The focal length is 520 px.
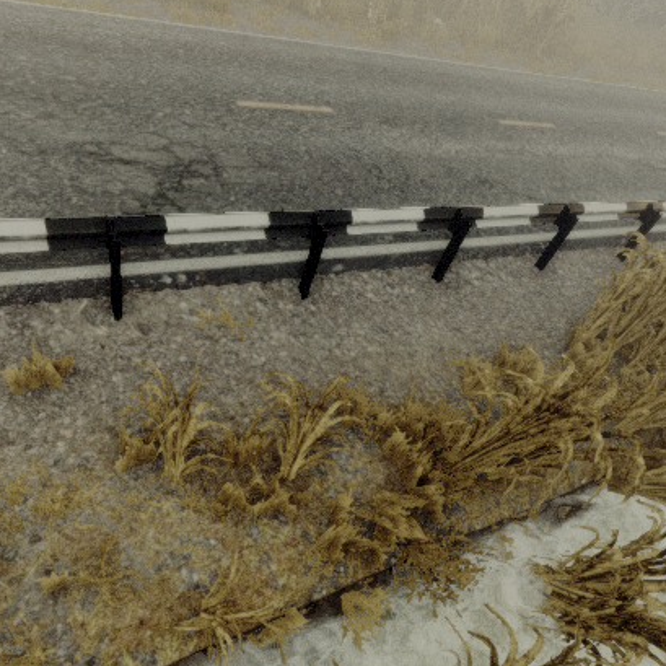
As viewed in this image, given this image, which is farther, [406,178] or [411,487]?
[406,178]

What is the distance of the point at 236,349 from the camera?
202 inches

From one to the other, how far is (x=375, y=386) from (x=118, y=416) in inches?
97.6

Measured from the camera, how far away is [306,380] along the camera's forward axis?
5097mm

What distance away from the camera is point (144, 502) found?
3707 millimetres

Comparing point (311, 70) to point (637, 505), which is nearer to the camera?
point (637, 505)

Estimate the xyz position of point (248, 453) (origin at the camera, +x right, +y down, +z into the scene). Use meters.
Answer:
(-0.68, 0.98, 4.05)

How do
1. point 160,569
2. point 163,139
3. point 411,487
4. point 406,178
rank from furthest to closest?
point 406,178 > point 163,139 > point 411,487 > point 160,569

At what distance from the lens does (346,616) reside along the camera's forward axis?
3.68m

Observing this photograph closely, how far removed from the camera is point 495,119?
1169cm

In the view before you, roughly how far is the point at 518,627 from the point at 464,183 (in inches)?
266

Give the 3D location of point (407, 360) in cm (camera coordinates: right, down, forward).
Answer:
(81, 34, 574)

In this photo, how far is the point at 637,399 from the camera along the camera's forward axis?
3652mm

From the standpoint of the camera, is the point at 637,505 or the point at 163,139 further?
the point at 163,139

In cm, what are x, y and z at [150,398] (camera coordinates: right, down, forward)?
(-154, 56, 427)

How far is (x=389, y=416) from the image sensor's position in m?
4.73

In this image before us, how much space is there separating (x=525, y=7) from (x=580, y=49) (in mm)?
2558

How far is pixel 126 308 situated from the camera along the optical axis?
5.05 m

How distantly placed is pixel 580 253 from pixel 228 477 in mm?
7184

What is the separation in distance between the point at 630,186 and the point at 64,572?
12025mm

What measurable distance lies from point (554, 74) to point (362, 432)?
663 inches

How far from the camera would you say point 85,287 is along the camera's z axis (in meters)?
5.01

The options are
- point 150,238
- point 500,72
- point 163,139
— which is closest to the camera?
point 150,238
